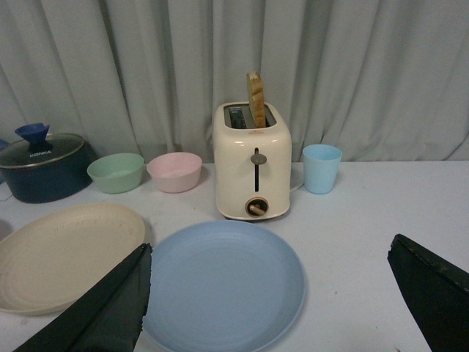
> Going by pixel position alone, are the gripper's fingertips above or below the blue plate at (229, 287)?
Above.
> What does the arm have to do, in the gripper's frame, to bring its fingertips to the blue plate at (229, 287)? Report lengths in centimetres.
Left 1.6 centimetres, down 25.4 centimetres and forward 19.2 centimetres.
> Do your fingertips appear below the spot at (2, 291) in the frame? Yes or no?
No.
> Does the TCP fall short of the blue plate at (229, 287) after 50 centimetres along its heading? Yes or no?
No.
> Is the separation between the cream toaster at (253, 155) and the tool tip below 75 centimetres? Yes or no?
Yes.
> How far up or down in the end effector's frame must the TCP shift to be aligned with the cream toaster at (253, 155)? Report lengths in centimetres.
Down 12.2 centimetres.
